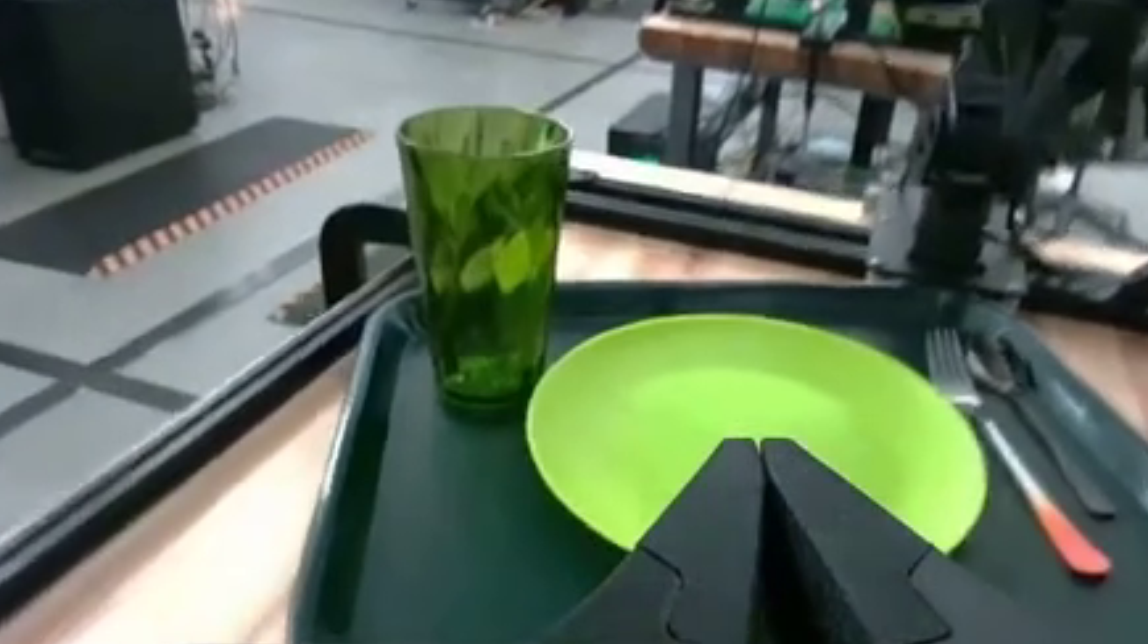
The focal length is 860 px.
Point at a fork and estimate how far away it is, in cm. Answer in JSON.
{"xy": [948, 365], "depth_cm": 58.4}
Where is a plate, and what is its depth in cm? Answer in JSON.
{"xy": [676, 381], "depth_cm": 53.0}
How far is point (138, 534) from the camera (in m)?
0.388
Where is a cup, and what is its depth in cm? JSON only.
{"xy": [502, 289], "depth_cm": 45.8}
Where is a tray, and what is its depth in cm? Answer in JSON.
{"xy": [455, 560], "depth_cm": 39.1}
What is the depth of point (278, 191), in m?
3.005
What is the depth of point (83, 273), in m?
2.391
